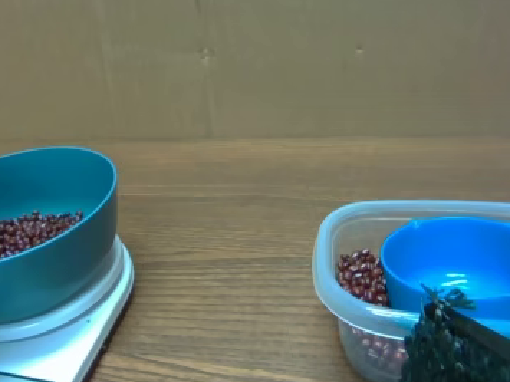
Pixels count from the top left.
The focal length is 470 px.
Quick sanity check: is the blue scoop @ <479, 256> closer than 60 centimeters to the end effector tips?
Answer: Yes
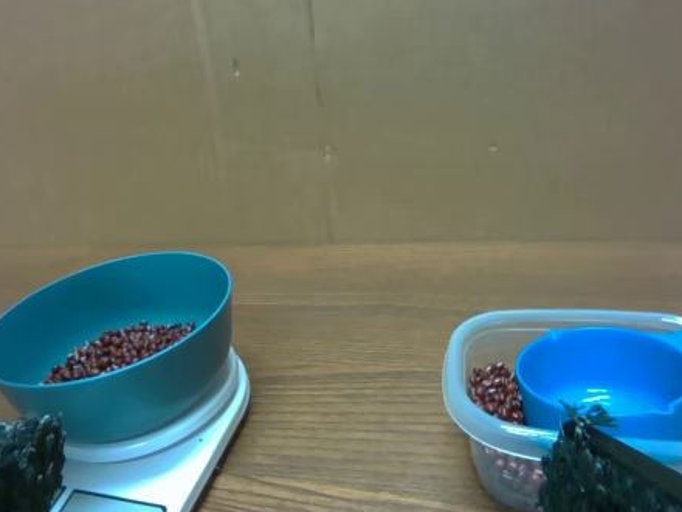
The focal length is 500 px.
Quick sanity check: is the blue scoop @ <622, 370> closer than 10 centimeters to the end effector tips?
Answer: No
